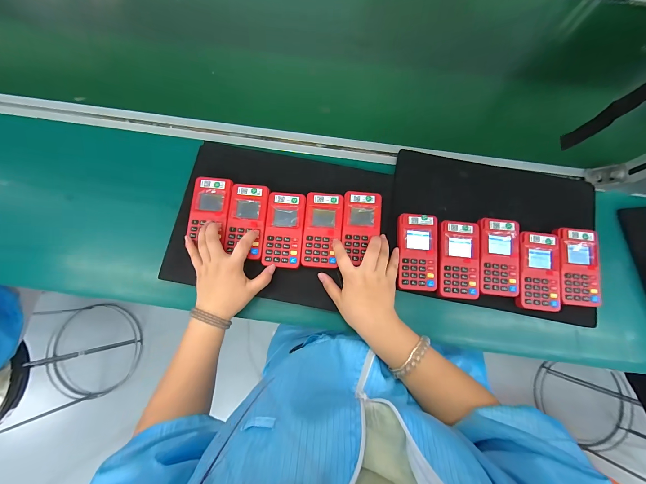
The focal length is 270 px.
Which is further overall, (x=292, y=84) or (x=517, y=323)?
(x=292, y=84)

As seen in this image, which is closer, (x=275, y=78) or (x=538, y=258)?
(x=538, y=258)

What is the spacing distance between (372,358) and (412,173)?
0.993 feet

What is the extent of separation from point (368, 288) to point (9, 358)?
904mm

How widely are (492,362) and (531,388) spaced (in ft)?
0.498

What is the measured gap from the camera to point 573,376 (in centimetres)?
94.0

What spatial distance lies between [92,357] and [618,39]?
1.876 m

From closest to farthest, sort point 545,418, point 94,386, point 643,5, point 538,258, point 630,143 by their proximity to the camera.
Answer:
point 545,418, point 538,258, point 643,5, point 630,143, point 94,386

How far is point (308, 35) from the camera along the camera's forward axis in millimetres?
677

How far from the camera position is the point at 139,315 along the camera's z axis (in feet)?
3.732

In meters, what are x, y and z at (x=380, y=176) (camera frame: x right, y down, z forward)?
(0.102, -0.117, 0.483)

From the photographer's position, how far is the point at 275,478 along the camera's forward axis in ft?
0.663

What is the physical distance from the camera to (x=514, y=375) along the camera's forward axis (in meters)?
1.116

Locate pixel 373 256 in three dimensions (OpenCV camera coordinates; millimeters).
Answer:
(74, 20, 397)

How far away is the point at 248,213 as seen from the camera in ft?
1.455

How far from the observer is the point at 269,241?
1.433 feet

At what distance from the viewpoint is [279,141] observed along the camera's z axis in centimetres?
51.5

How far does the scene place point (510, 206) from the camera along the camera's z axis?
0.482 meters

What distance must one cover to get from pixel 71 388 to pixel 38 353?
190mm

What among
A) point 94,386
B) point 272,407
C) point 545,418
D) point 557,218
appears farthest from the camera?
point 94,386

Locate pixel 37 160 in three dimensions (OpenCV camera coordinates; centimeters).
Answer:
(-65.0, -18.7, 62.3)

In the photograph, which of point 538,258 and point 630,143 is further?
point 630,143

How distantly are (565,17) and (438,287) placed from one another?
730 millimetres
